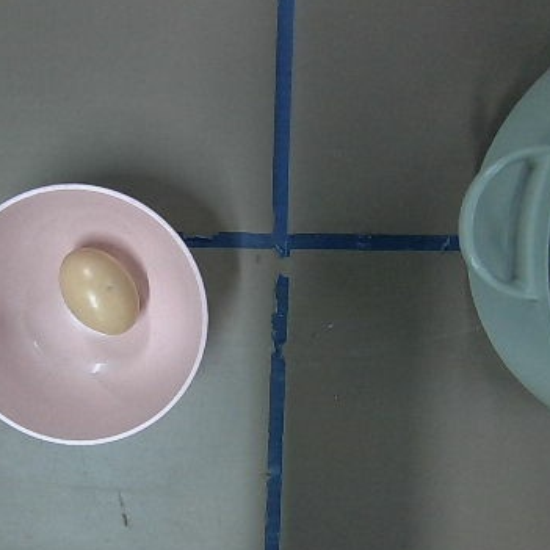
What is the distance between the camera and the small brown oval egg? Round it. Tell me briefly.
Its depth is about 17 inches.
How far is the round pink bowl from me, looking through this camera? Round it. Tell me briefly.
The camera is 18 inches from the round pink bowl.
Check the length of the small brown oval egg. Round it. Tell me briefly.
It measures roughly 2 inches.
